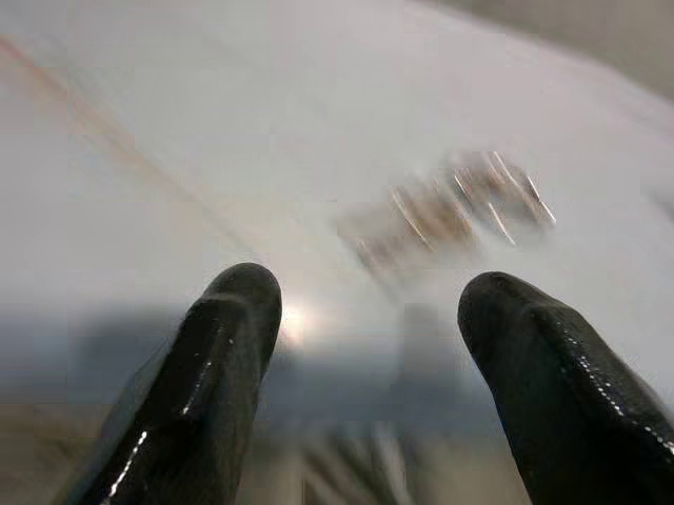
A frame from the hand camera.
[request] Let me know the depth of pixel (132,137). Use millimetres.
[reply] About 158 mm from the camera.
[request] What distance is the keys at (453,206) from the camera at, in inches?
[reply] 7.0 in or so.
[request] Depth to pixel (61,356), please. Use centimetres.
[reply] Depth: 10.3 cm.
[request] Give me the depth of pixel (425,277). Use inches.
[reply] 5.6 in or so.
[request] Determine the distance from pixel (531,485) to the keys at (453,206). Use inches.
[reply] About 4.7 in.
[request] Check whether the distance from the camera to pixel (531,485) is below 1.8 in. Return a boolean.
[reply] False
